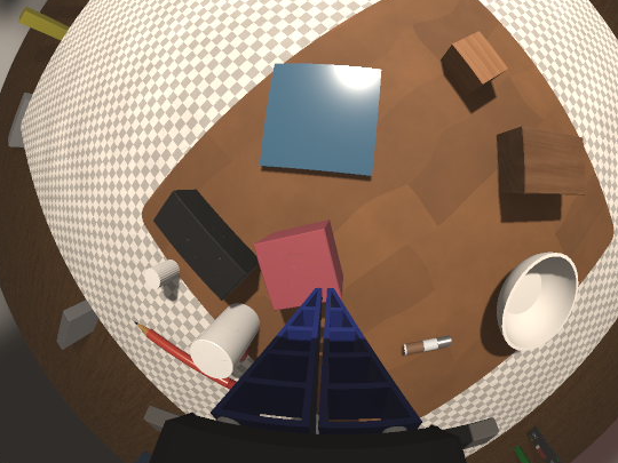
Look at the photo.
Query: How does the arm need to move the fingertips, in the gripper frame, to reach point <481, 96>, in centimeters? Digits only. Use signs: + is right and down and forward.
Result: +13.0, -9.9, +12.2
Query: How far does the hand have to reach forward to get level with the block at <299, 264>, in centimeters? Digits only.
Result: 4.4
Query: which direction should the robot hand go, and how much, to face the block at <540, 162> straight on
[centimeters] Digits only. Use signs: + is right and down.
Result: +15.8, -5.3
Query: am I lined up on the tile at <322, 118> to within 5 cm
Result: No.
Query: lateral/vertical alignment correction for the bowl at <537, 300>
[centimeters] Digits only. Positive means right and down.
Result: +20.4, +7.9
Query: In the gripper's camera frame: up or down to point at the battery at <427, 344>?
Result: down
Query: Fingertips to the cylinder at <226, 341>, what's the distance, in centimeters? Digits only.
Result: 10.0
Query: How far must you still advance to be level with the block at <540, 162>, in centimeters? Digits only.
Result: 6.5
